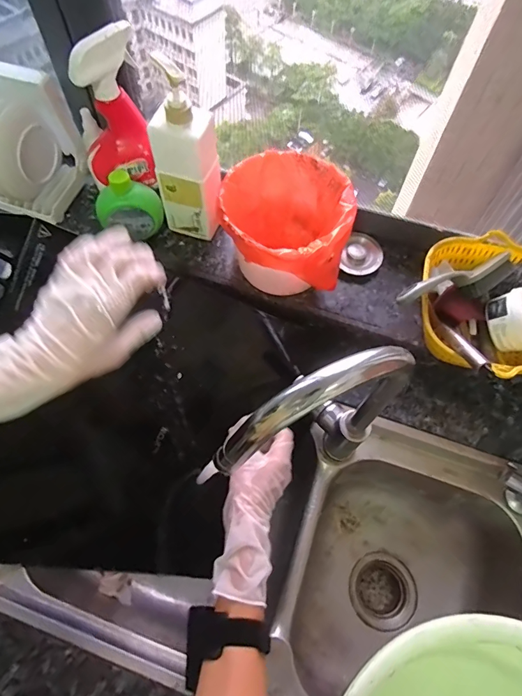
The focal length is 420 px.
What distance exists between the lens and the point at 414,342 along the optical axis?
2.045ft

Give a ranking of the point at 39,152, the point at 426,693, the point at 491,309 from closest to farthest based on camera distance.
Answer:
1. the point at 426,693
2. the point at 491,309
3. the point at 39,152

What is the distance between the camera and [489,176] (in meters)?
1.28

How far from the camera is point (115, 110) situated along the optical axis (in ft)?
1.86

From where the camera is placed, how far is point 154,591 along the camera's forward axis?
66.0 cm

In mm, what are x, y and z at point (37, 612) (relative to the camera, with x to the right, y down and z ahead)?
(-268, 316, 502)

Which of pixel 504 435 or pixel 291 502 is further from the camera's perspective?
pixel 291 502

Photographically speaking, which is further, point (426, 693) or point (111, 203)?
point (111, 203)

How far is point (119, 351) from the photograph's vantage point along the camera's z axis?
37.5 cm

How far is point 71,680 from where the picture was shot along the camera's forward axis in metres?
0.47

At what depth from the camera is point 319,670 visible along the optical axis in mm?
586

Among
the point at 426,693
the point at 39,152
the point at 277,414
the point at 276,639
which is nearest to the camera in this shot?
the point at 277,414

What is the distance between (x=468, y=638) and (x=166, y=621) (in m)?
0.42

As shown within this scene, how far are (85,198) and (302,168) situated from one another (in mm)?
388

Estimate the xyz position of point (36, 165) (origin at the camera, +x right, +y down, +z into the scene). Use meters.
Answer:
(-0.353, -0.287, 0.657)

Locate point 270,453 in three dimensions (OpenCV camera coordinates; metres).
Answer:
(0.012, 0.125, 0.496)

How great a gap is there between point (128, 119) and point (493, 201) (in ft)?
3.79

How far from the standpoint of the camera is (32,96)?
1.952 feet

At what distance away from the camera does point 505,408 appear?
0.62 meters

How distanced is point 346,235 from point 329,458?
1.029 feet

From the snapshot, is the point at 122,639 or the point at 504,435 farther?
the point at 504,435

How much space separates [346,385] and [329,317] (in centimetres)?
35.2

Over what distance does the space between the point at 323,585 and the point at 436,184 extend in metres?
1.27
